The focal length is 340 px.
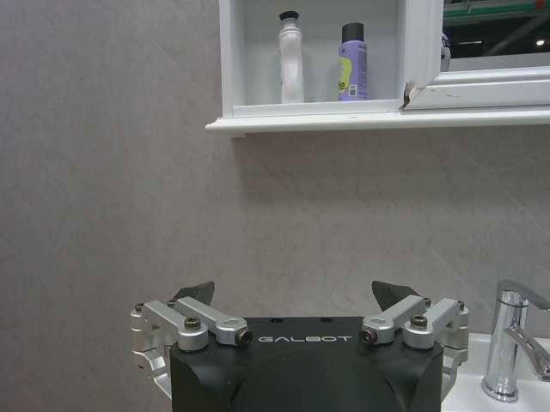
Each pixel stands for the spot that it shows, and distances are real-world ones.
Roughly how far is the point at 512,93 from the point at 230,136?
442 mm

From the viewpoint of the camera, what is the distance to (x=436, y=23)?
0.447 metres

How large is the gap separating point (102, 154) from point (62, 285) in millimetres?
311

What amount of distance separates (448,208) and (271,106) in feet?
1.141

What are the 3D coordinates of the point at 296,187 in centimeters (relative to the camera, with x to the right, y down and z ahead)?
(3.5, -4.3, 62.3)

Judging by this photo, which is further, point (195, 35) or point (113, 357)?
point (113, 357)

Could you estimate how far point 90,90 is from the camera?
0.667 metres

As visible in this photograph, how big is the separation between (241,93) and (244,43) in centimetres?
9.9

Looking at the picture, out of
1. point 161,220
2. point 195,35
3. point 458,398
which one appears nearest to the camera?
point 458,398

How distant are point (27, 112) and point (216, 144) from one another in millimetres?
420

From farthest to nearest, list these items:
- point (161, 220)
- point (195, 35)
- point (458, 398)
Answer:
point (161, 220) > point (195, 35) > point (458, 398)

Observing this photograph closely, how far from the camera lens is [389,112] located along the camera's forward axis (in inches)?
18.78

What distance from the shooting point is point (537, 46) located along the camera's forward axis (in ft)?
1.606

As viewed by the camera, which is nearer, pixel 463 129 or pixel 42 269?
pixel 463 129

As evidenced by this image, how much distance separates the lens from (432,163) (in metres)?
0.574

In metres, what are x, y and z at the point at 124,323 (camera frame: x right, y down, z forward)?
(-0.334, 0.246, 0.731)

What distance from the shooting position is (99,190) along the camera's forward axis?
2.276 ft

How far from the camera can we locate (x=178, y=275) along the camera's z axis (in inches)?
27.22

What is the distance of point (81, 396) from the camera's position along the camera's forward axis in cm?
77.8

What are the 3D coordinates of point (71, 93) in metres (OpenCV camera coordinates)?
(-0.416, -0.237, 0.675)

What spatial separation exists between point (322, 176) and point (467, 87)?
258mm

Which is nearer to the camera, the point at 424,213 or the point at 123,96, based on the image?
the point at 424,213

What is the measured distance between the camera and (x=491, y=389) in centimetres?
53.7
